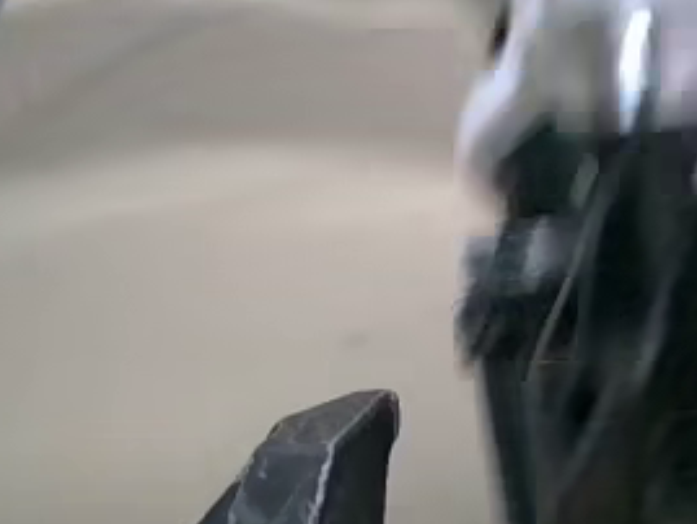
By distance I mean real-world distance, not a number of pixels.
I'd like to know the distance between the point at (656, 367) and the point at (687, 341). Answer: 0.3 cm
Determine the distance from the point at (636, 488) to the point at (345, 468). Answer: 2.5 cm
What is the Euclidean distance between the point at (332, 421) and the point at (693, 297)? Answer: 3.3 cm
